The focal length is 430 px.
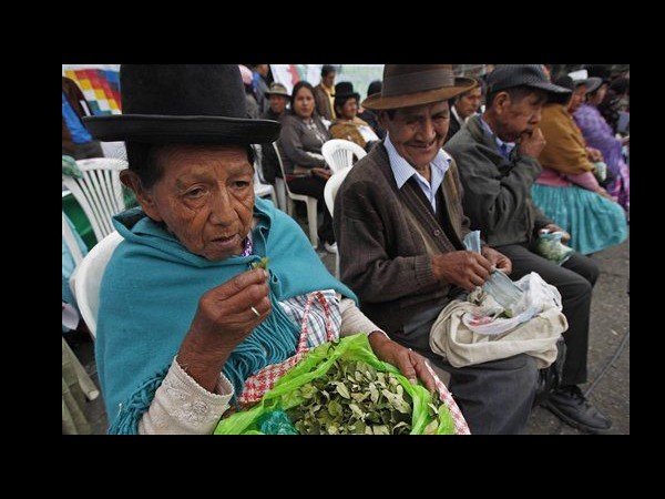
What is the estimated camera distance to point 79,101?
15.4 ft

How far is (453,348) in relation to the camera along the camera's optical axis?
6.09ft

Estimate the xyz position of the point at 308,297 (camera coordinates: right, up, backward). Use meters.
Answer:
(-0.09, -0.18, -1.64)

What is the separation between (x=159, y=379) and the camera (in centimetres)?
125

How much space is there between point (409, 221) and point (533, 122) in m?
1.21

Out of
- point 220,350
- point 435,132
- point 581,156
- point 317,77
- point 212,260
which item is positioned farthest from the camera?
point 317,77

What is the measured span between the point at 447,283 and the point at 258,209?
37.4 inches

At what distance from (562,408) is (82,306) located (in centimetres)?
261

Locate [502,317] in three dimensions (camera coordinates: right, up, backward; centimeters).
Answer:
(76, -31, -190)

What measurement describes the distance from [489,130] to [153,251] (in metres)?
2.13

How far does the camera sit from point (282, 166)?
17.5 ft

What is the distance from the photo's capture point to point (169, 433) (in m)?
1.17

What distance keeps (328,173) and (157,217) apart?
12.7 feet

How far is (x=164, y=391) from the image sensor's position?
1.16m

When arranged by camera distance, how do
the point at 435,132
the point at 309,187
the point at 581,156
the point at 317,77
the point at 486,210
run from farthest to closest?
the point at 317,77
the point at 309,187
the point at 581,156
the point at 486,210
the point at 435,132

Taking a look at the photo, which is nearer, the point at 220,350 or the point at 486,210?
the point at 220,350

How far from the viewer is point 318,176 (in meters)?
5.12

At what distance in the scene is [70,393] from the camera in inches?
89.2

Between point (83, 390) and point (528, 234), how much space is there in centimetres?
294

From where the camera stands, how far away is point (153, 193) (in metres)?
1.27

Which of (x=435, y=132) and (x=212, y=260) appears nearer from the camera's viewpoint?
(x=212, y=260)

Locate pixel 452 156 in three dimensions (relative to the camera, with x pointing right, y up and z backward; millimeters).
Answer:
(730, 562, -2588)
